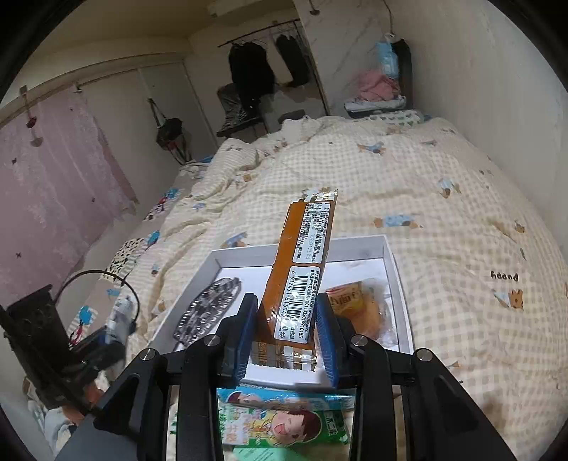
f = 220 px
Prompt: The checked bed quilt at (x=443, y=231) vs the shallow white box at (x=392, y=281): is the first one farther from the camera? (Y/N)
Response: Y.

Prompt: Which one is deeper in the image, the orange barcoded snack bar at (x=300, y=273) or pixel (x=169, y=223)?
Response: Pixel (x=169, y=223) lies farther out.

Prompt: Which of the two, pixel (x=118, y=240) or pixel (x=201, y=251), is further from the camera?
Response: Pixel (x=118, y=240) sits farther back.

Prompt: Depth estimate for pixel (x=381, y=237), please.
Response: Around 26.8cm.

Prompt: Which is further off, pixel (x=217, y=110) or pixel (x=144, y=190)?
Response: Pixel (x=217, y=110) is further away.

Prompt: Roughly how far is the checked bed quilt at (x=443, y=231) from the shallow white box at (x=392, y=281) in the actual scene?
Response: Approximately 13.0cm.

Prompt: Give me the depth of pixel (x=438, y=259).
Response: Depth: 23.3cm.

